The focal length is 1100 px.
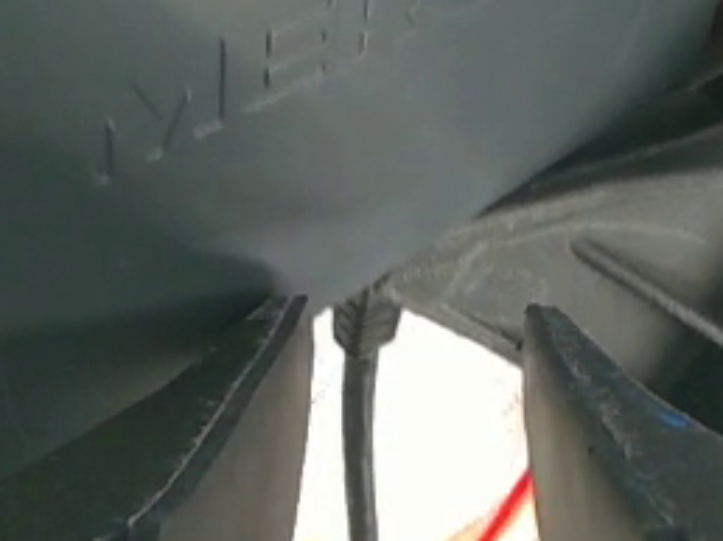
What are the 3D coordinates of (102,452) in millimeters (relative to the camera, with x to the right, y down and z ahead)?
(-21, 15, 93)

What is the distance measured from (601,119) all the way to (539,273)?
0.098ft

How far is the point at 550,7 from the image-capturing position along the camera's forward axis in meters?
0.156

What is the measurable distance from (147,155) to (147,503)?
4.2 centimetres

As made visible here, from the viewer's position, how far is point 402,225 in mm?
164

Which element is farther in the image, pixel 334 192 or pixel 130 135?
pixel 334 192

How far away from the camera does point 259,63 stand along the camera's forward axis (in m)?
0.115

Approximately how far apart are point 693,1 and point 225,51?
113 mm

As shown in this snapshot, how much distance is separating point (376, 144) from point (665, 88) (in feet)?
0.287

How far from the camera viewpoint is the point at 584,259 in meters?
0.195

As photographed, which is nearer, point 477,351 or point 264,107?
point 264,107

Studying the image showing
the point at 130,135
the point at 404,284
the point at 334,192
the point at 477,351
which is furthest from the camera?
the point at 477,351

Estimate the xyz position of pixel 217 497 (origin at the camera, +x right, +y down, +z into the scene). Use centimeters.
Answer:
(-1.1, 1.8, 8.8)

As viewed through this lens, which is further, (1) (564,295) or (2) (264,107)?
(1) (564,295)

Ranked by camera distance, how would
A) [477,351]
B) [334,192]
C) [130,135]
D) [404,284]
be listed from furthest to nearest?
[477,351]
[404,284]
[334,192]
[130,135]

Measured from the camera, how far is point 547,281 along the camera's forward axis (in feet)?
0.643

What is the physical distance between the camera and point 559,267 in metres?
0.195

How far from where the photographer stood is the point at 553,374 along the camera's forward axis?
11.3 cm

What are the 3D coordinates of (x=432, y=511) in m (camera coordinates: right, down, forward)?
(0.022, 0.073, 0.340)

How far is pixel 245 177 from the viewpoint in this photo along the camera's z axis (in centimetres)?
12.7

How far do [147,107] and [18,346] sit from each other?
1.16 inches

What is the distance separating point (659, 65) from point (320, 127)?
0.093 meters

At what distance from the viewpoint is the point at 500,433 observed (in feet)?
1.129
